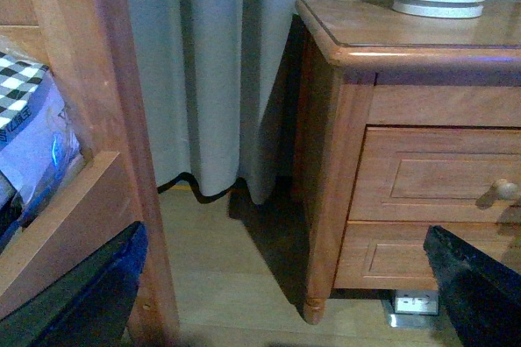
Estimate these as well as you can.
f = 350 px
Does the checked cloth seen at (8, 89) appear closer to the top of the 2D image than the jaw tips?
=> yes
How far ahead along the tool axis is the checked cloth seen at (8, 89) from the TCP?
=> about 7.1 in
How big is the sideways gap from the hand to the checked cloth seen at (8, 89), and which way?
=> 7.7 in to the left
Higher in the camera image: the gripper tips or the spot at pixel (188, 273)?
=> the gripper tips
